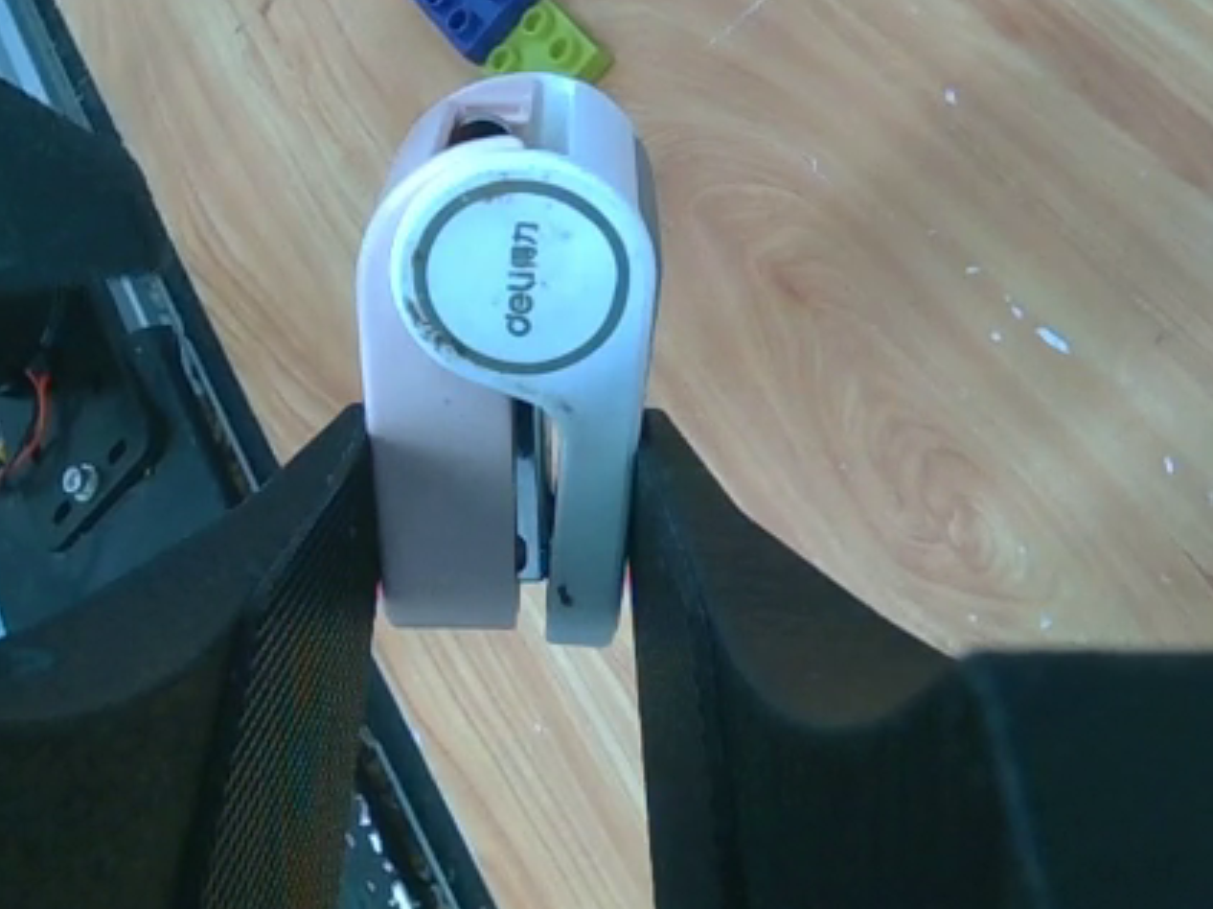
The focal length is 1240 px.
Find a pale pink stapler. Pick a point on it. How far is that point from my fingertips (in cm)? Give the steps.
Where the fingertips would meet: pixel (509, 435), depth ≈ 14.9 cm
Pale pink stapler: pixel (504, 257), depth ≈ 11.8 cm
Ahead = object depth − fingertip depth = 11.8 − 14.9 = -3.1 cm
Right of the fingertips ≈ 0.1 cm
Down from the fingertips ≈ -2.1 cm
Straight-line distance = √(ahead² + right² + down²) = √((-3.1)² + 0.1² + (-2.1)²) = 3.7 cm
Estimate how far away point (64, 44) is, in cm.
56.3
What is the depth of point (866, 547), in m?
0.307
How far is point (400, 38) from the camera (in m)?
0.443
